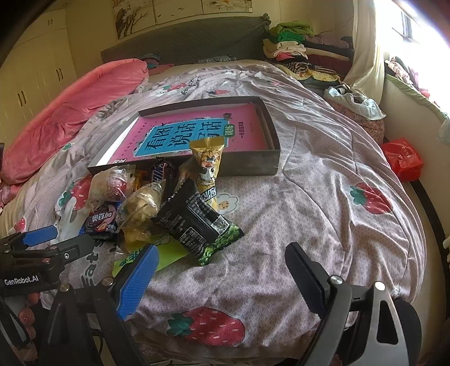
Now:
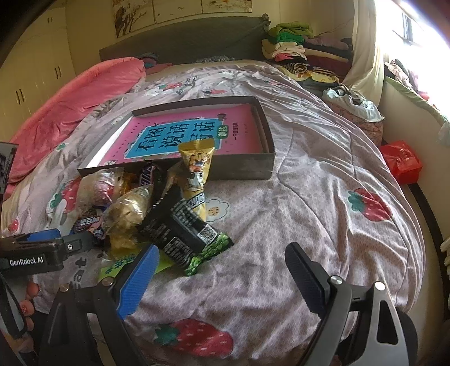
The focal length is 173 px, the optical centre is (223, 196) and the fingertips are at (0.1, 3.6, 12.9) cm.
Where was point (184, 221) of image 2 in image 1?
[199, 212]
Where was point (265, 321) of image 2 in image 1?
[274, 308]
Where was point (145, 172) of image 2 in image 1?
[157, 168]
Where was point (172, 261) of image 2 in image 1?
[187, 251]
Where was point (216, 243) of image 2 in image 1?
[228, 233]
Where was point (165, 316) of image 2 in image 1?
[179, 305]
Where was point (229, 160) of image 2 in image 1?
[236, 157]
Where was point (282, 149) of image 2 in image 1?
[286, 147]
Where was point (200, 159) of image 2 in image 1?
[211, 155]
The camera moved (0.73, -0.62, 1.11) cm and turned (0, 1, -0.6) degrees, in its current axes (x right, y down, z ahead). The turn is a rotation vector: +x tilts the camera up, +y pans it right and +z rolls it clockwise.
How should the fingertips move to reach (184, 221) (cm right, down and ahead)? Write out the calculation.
In image 1: (199, 212)
Lens distortion: small
Without the rotation = (199, 212) rotated by (0, -1, 0.6) degrees = (196, 212)
Disparity in x = 196 - 184 = 12 px
Pixels from centre = 196 - 223 = -27 px
Depth = (focal length * move right - pixels from centre * move ahead) / disparity = (173 * 0.73 - (-27) * 1.11) / 12 = (126.29 - (-29.97)) / 12 = 156.26 / 12 = 13.0 cm
Right of the camera = (x - centre x) * depth / focal length = (184 - 223) * 13.0 / 173 = -2.9 cm
Down from the camera = (y - centre y) * depth / focal length = (221 - 196) * 13.0 / 173 = 1.9 cm
From the fingertips = (right, down, depth) - fingertips = (-2.9, 1.9, 13.0) - (0.1, 3.6, 12.9) = (-3.0, -1.7, 0.1) cm
Between the fingers? maybe
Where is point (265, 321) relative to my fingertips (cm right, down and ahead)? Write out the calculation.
In image 1: (274, 308)
Lens distortion: too large to triangulate
Estimated depth ~ 11.3 cm
Right of the camera ~ 3.5 cm
Down from the camera ~ 10.3 cm
From the fingertips = (right, down, depth) - fingertips = (3.5, 10.3, 11.3) - (0.1, 3.6, 12.9) = (3.4, 6.7, -1.6) cm
Between the fingers? no
